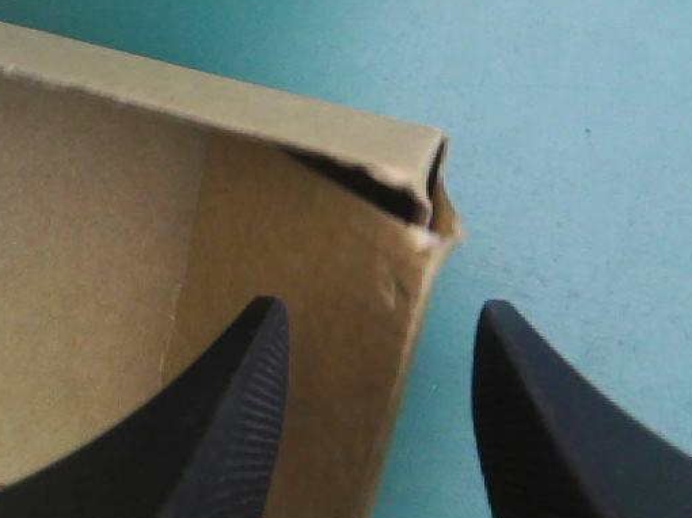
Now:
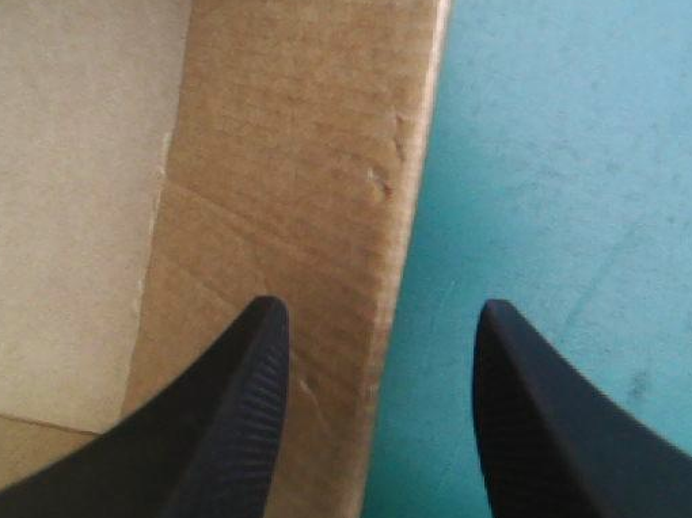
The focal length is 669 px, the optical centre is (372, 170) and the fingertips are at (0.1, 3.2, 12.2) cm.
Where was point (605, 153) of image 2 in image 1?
[567, 282]
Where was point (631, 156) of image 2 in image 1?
[589, 286]
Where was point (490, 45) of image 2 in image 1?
[475, 185]
